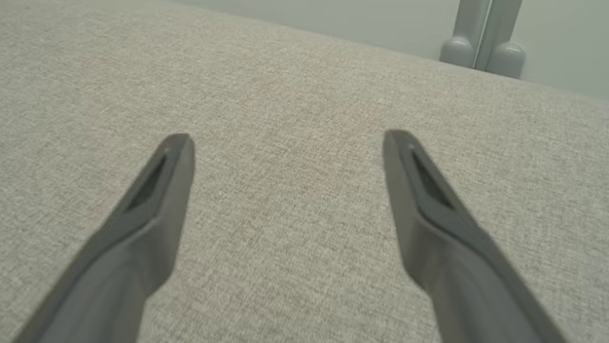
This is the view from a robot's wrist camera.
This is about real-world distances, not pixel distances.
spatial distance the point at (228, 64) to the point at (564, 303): 21.4 centimeters.
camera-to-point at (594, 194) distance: 22.0 centimeters.
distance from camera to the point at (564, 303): 17.7 centimeters.
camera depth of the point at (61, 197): 20.2 centimeters.
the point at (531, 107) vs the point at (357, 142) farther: The point at (531, 107).
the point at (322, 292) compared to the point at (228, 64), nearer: The point at (322, 292).
